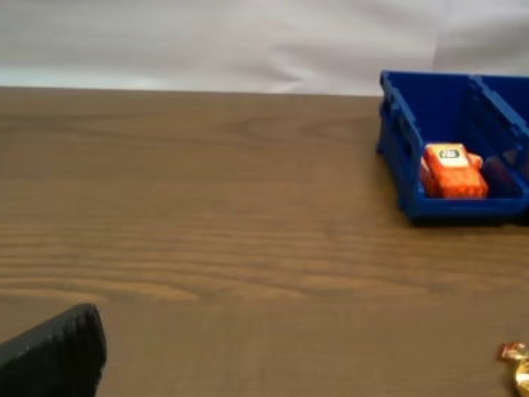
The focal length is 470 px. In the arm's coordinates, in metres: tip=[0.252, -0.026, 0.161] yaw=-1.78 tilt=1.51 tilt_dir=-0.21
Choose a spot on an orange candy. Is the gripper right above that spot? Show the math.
Orange candy: at (452, 177)
Where the gripper would land: below the image
Error right in the image ≈ 0.101 m
Error up in the image ≈ 0.270 m
Image right, in the arm's axes = (cos(yaw), sin(yaw)) = (cos(-1.78), sin(-1.78)) = (-0.208, -0.978)
Image up, in the arm's axes = (-sin(yaw), cos(yaw)) = (0.978, -0.208)
Move = error right × image right + error up × image up = 0.101 × (-0.208, -0.978) + 0.270 × (0.978, -0.208) = (0.243, -0.155) m
Goal = tip + move = (0.252, -0.026) + (0.243, -0.155) = (0.495, -0.181) m
Length of the move = √(0.243² + (-0.155)²) = 0.288 m
Lined up (within 0.02 m)? 0.288 ≥ 0.02, so no
